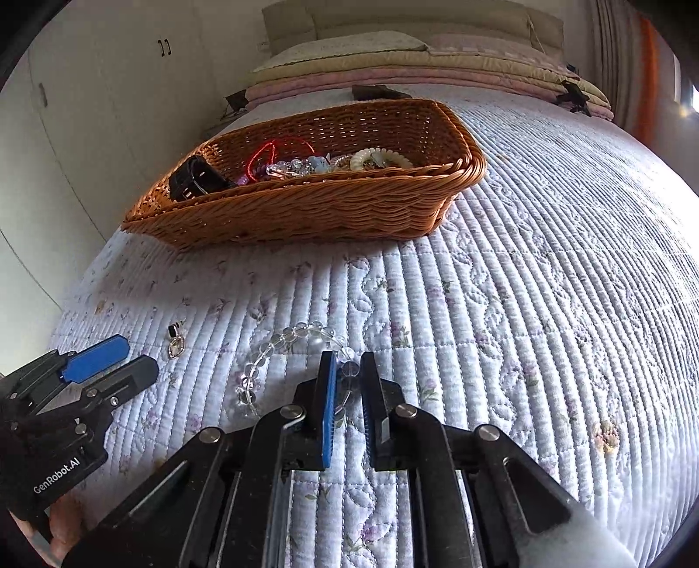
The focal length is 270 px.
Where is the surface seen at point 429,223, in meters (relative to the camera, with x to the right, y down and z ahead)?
(0.051, -0.042, 0.160)

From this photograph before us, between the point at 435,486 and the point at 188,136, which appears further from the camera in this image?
the point at 188,136

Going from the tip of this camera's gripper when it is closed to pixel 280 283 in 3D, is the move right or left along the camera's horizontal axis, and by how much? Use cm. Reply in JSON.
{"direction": "left", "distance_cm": 4.5}

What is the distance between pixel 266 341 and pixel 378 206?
96 millimetres

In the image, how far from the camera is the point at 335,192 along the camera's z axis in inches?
4.79

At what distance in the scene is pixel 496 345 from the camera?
120mm

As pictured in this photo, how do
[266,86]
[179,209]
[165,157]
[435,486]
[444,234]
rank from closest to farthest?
1. [435,486]
2. [179,209]
3. [444,234]
4. [266,86]
5. [165,157]

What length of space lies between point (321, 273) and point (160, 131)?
59.25 inches

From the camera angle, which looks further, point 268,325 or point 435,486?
point 268,325

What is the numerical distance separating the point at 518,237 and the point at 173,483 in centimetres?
23.0

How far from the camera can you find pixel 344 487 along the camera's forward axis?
0.302 feet

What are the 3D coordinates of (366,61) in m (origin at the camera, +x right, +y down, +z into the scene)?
(0.068, -0.874, 0.747)

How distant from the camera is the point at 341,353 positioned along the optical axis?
5.23 inches

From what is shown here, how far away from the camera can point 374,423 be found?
77mm

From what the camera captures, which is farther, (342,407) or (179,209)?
(179,209)

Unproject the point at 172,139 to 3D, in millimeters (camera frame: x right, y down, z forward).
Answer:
(-970, -832, 1067)

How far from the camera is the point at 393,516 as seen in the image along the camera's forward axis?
0.263 feet

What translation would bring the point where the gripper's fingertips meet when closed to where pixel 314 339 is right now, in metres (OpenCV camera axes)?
(-0.019, -0.010, 0.011)

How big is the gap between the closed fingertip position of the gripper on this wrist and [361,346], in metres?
0.011

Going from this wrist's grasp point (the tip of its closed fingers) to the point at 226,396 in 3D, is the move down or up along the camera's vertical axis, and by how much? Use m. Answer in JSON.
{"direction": "down", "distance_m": 0.020}

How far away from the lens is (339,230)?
6.89 inches

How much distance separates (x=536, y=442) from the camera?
0.278ft

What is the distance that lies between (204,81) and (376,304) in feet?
6.522

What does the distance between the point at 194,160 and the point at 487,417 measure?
261 mm

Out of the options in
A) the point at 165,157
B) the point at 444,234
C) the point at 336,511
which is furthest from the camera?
the point at 165,157

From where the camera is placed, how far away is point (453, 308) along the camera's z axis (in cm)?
13.9

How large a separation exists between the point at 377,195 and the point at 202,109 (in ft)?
6.079
